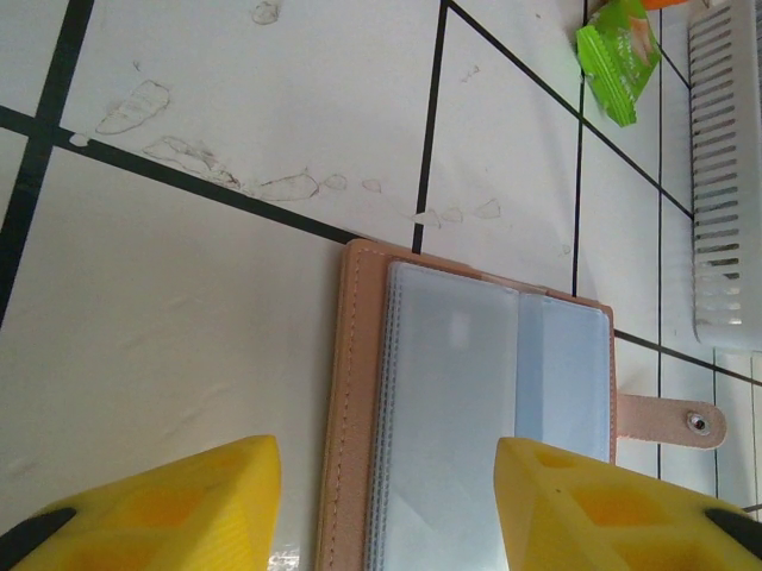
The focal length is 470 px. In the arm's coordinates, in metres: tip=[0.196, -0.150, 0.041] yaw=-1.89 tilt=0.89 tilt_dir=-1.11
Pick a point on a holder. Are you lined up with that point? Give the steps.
Holder: pixel (357, 393)
Where the gripper would land if lowered vertically: (296, 435)
Offset right in the picture ≈ 0.015 m
Offset up in the picture ≈ 0.010 m
Picture right, in the arm's axes = (cos(yaw), sin(yaw)) = (cos(-1.89), sin(-1.89)) = (-0.314, -0.949)
Picture up, in the arm's axes = (-sin(yaw), cos(yaw)) = (0.949, -0.314)
Move = offset right × picture right + offset up × picture up = 0.015 × (-0.314, -0.949) + 0.010 × (0.949, -0.314) = (0.005, -0.017) m
Target = tip + move = (0.196, -0.150) + (0.005, -0.017) = (0.201, -0.167) m
Distance to move = √(0.005² + (-0.017)²) = 0.018 m
Lined up (within 0.02 m)? 0.018 < 0.02, so yes
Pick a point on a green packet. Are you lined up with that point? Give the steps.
Green packet: pixel (619, 54)
Where the gripper would land if lowered vertically: (296, 435)
Offset right in the picture ≈ 0.164 m
Offset up in the picture ≈ 0.164 m
Picture right, in the arm's axes = (cos(yaw), sin(yaw)) = (cos(-1.89), sin(-1.89)) = (-0.314, -0.949)
Picture up, in the arm's axes = (-sin(yaw), cos(yaw)) = (0.949, -0.314)
Move = offset right × picture right + offset up × picture up = 0.164 × (-0.314, -0.949) + 0.164 × (0.949, -0.314) = (0.104, -0.207) m
Target = tip + move = (0.196, -0.150) + (0.104, -0.207) = (0.300, -0.357) m
Distance to move = √(0.104² + (-0.207)²) = 0.232 m
Lined up (within 0.02 m)? 0.232 ≥ 0.02, so no
